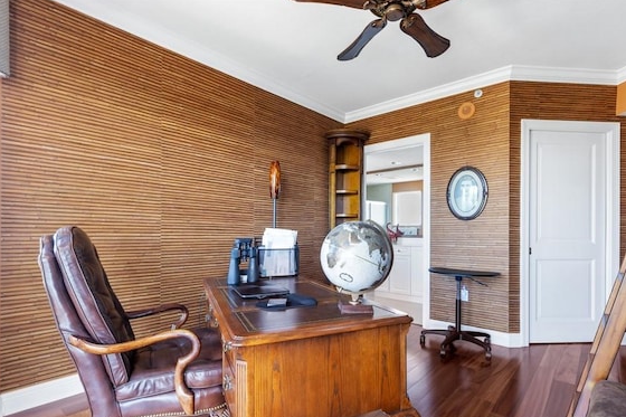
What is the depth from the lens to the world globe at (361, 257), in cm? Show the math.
Edge pixels: (356, 220), (355, 304)
Physical span parallel to the image plane ≈ 34.4 cm
Span in the image = sqrt((356 - 355)^2 + (304 - 220)^2) = 84 px
Focal length ≈ 320 px
Distance = focal length * physical span / span in the image = 320 * 34.4 / 84 = 131.0 cm
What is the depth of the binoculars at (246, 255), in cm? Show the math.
Edge pixels: (238, 237), (238, 285)
Physical span parallel to the image plane ≈ 32.0 cm
Span in the image = 285 - 237 = 48 px
Distance = focal length * physical span / span in the image = 320 * 32.0 / 48 = 213.3 cm
